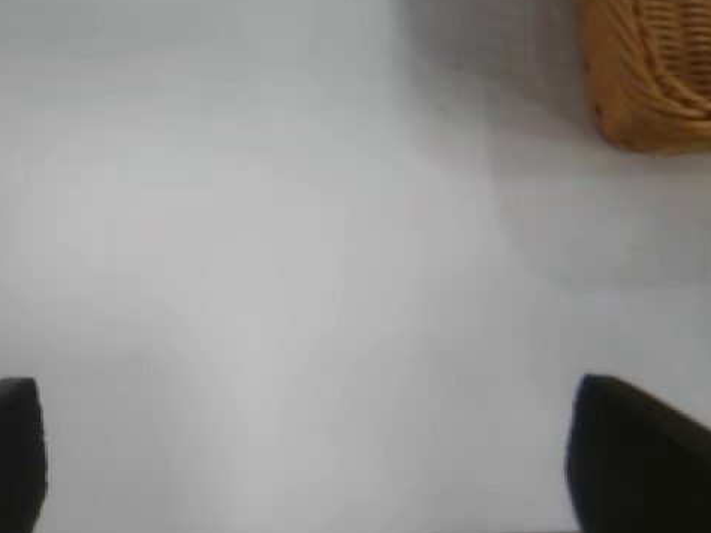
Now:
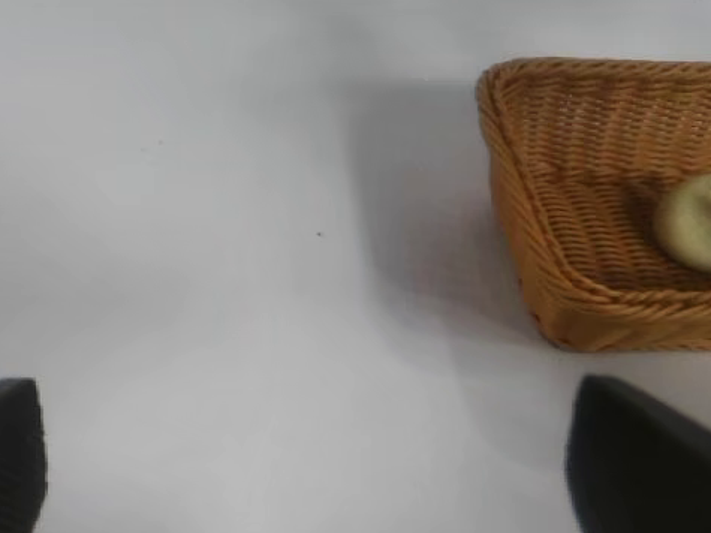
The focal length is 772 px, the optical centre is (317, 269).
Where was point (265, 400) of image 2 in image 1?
[271, 201]
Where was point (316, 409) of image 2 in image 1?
[329, 214]
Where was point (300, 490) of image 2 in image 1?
[307, 308]
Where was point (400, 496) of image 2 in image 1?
[417, 318]
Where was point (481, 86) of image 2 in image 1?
out of view
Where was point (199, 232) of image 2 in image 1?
out of view
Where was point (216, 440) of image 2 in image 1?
[214, 248]
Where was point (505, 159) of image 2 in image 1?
out of view
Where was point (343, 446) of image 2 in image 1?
[358, 259]
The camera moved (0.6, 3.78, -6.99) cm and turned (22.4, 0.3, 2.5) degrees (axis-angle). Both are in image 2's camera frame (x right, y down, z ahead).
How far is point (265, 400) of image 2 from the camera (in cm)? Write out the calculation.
Match in image 1: (271, 201)
Lens distortion: small
With the camera's turn undone = (271, 201) rotated by (-22.4, -0.3, -2.5) degrees = (269, 513)
Shift in y = 513 - 400 = 113 px
Pixels from centre = 513 - 269 = 244 px
Depth = (focal length * move down - pixels from centre * move ahead) / shift = (772 * 3.78 - 244 * (-6.99)) / 113 = (2918.16 - (-1705.56)) / 113 = 4623.72 / 113 = 40.9 cm
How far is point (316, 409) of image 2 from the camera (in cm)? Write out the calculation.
Match in image 1: (329, 214)
Lens distortion: small
With the camera's turn undone = (329, 214) rotated by (-22.4, -0.3, -2.5) degrees = (330, 524)
Shift in y = 524 - 409 = 115 px
Pixels from centre = 524 - 269 = 255 px
Depth = (focal length * move down - pixels from centre * move ahead) / shift = (772 * 3.78 - 255 * (-6.99)) / 115 = (2918.16 - (-1782.45)) / 115 = 4700.61 / 115 = 40.9 cm
